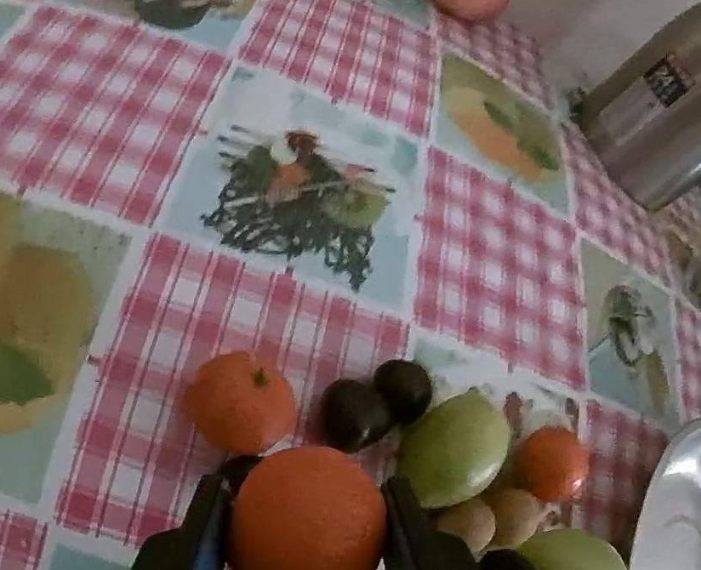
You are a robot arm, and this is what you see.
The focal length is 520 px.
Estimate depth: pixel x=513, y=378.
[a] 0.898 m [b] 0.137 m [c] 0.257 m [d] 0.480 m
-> [c]
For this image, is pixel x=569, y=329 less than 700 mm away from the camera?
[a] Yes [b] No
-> [a]
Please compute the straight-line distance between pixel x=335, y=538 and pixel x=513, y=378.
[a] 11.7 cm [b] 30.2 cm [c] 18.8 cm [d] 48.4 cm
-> [c]
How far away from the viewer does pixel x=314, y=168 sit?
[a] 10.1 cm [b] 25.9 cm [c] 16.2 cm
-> [b]
